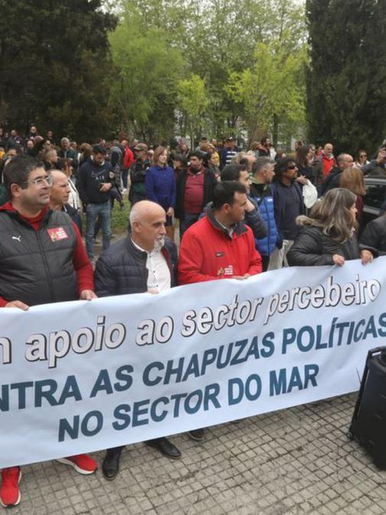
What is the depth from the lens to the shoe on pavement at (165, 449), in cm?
331.8
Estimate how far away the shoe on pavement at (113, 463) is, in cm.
313.3
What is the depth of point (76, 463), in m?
3.143
